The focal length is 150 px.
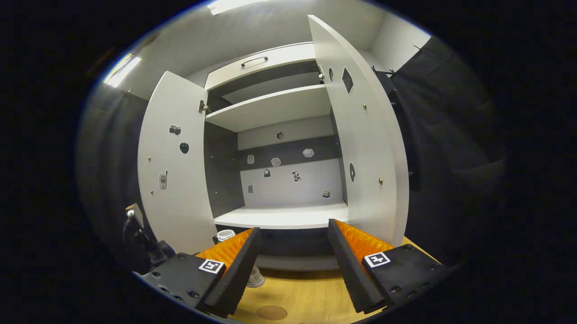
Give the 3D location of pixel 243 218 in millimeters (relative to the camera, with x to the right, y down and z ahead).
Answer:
(-173, 228, 492)

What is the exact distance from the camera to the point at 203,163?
0.47 meters

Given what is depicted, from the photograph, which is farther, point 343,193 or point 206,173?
point 343,193

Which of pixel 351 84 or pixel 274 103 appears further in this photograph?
pixel 274 103

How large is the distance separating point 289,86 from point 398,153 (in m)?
0.65

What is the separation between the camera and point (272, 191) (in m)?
0.72

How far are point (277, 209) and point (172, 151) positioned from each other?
0.49m

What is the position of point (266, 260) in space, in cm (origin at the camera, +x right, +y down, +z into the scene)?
(-9.8, 45.7, 47.9)

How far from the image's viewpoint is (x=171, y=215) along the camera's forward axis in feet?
0.91

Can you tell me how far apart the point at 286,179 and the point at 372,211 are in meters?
0.55

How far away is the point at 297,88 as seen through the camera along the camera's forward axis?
421mm

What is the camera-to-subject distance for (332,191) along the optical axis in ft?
2.15

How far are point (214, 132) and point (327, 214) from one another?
58.3 cm

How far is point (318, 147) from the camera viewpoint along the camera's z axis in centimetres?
67.5

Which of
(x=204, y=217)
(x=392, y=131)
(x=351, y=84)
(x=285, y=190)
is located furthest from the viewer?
(x=285, y=190)

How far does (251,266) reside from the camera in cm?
9.1

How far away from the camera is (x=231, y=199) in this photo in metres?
0.61

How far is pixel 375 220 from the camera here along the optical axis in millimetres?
154

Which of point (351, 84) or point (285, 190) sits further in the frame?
point (285, 190)

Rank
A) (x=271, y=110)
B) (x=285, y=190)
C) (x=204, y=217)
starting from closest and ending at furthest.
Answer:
(x=204, y=217) → (x=271, y=110) → (x=285, y=190)

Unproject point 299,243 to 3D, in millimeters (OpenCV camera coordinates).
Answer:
(52, 434, 605)

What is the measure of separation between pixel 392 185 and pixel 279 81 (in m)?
0.64

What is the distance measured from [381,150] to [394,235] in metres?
0.10
